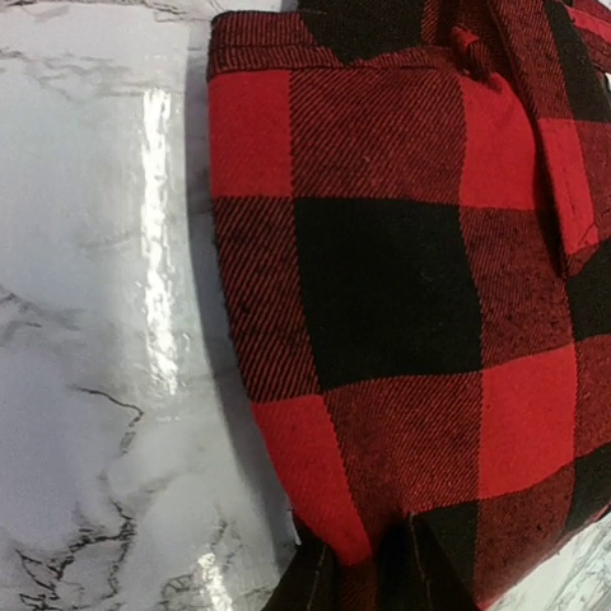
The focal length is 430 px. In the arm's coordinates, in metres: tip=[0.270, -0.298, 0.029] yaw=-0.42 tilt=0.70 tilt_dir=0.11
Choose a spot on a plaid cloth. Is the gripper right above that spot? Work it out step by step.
Plaid cloth: pixel (458, 285)
Going straight down, the gripper lands at: (371, 537)
Error right in the image ≈ 0.019 m
Error up in the image ≈ 0.059 m
Image right, in the arm's axes = (cos(yaw), sin(yaw)) = (cos(-0.42), sin(-0.42)) = (0.913, -0.408)
Image up, in the arm's axes = (-sin(yaw), cos(yaw)) = (0.408, 0.913)
Move = error right * image right + error up * image up = 0.019 * (0.913, -0.408) + 0.059 * (0.408, 0.913) = (0.041, 0.046) m
Target = tip + move = (0.270, -0.298) + (0.041, 0.046) = (0.311, -0.252) m
Length of the move = sqrt(0.041^2 + 0.046^2) = 0.062 m
Lined up (within 0.02 m)? 0.062 >= 0.02, so no
